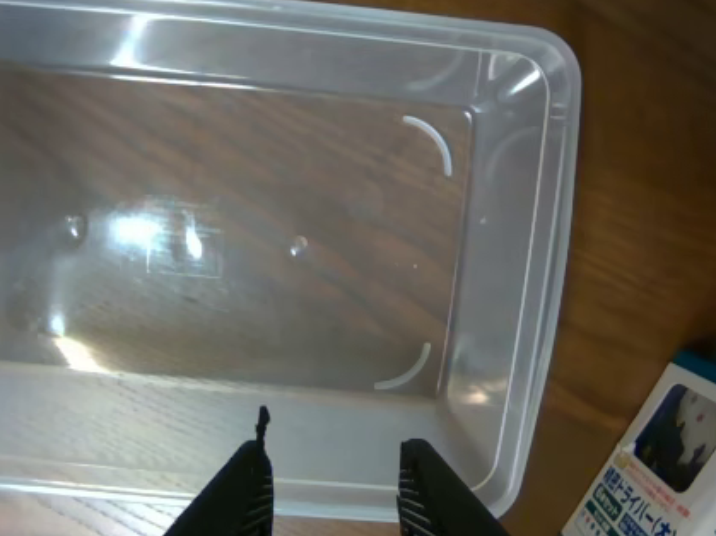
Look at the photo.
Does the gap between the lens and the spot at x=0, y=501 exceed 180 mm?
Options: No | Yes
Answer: Yes
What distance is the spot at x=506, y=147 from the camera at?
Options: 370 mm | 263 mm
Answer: 263 mm
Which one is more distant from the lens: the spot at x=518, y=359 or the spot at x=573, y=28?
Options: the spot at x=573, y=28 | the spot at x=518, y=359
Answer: the spot at x=573, y=28
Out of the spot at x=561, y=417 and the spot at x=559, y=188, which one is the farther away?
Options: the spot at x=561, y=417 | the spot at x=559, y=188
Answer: the spot at x=561, y=417
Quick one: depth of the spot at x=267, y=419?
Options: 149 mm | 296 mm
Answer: 296 mm
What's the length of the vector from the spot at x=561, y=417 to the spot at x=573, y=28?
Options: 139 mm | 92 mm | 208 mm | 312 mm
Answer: 208 mm
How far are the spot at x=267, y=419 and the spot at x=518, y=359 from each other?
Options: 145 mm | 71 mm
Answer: 145 mm
